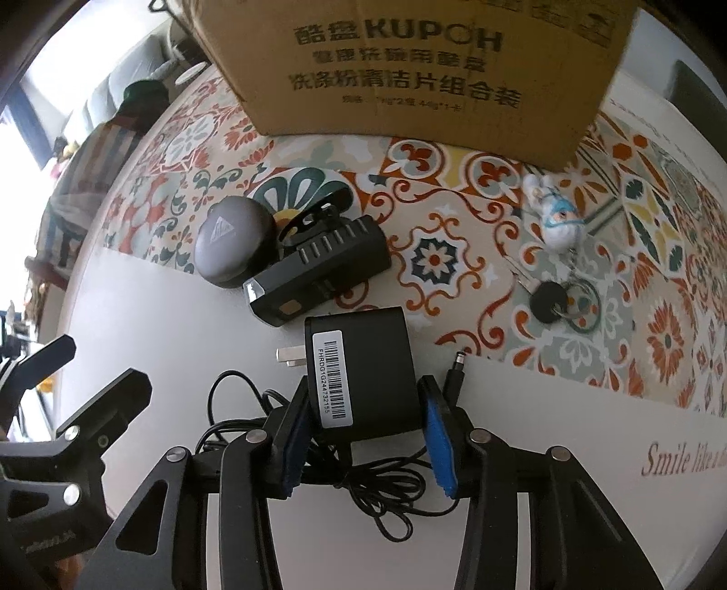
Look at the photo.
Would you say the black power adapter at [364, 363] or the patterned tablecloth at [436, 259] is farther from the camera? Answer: The farther one is the patterned tablecloth.
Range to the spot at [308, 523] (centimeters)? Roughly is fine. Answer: It's roughly 12cm from the lens.
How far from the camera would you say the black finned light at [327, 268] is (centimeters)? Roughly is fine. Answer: 12cm from the camera.
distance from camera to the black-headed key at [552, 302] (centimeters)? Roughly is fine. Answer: The camera is 12cm from the black-headed key at [552, 302].
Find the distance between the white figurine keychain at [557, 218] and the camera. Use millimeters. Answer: Approximately 115mm.
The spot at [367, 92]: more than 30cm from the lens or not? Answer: no
